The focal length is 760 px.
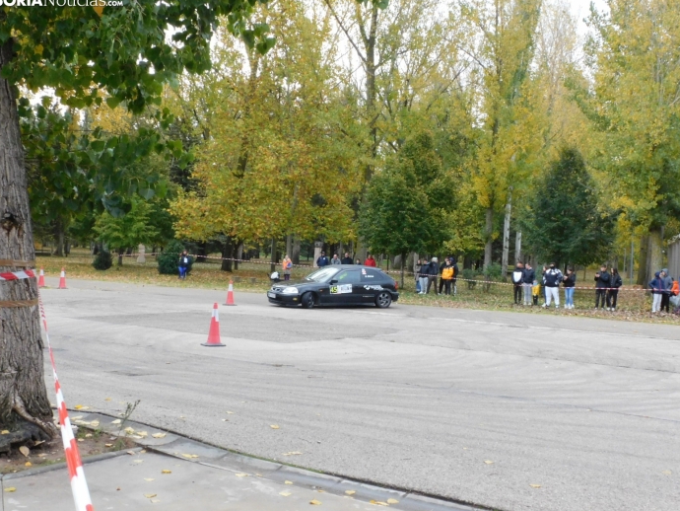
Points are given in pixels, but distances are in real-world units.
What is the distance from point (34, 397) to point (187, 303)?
55.7 ft

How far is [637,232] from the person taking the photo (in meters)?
38.6

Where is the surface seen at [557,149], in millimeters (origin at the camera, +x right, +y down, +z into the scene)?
(11259, -5490, 39423)

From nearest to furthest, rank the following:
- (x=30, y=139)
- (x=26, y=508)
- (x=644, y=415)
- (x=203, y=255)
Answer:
(x=26, y=508) < (x=30, y=139) < (x=644, y=415) < (x=203, y=255)

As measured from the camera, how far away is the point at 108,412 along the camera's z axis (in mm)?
8292

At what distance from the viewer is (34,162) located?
7.39m

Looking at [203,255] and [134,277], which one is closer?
[134,277]

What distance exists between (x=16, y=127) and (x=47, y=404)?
248 centimetres

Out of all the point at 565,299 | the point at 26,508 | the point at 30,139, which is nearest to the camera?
the point at 26,508

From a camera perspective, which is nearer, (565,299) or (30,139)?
(30,139)

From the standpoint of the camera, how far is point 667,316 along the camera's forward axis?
2705 cm

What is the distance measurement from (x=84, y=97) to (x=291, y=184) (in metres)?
32.7

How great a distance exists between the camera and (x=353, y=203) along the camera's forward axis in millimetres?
51249

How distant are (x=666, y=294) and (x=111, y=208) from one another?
25425mm

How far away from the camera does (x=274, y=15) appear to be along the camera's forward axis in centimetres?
4035

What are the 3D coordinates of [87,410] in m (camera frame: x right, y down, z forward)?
(-2.74, 1.68, 8.25)

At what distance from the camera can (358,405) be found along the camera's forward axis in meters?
9.35

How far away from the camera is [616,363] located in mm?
13947

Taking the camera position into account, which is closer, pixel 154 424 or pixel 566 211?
pixel 154 424

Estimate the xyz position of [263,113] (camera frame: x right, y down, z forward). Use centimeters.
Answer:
(-418, -775, 4169)

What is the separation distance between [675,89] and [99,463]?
3362 cm

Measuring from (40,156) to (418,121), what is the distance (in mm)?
34809

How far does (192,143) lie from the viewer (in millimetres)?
50700
